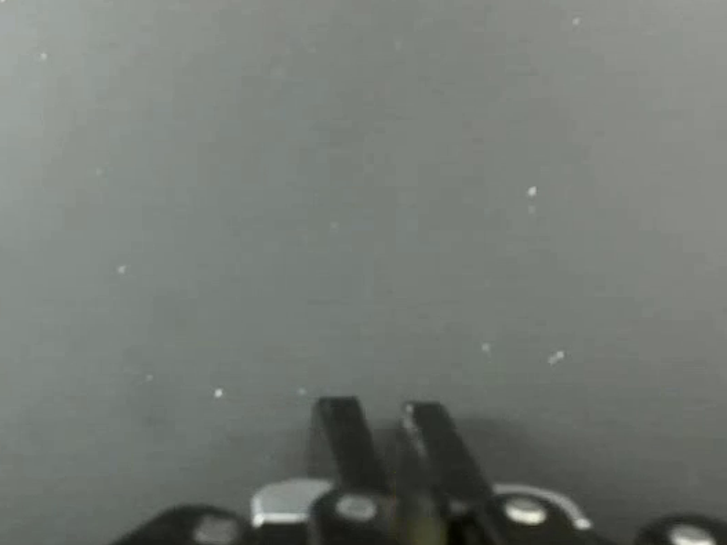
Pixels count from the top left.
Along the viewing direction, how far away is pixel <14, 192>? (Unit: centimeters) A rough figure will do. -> 19 cm
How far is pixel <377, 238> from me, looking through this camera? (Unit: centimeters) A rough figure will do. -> 19 cm
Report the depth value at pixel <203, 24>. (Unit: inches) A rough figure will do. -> 7 in
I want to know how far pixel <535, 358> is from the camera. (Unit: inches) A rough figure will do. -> 7 in
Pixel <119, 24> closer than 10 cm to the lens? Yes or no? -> No
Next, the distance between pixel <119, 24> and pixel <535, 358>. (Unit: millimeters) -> 99 mm
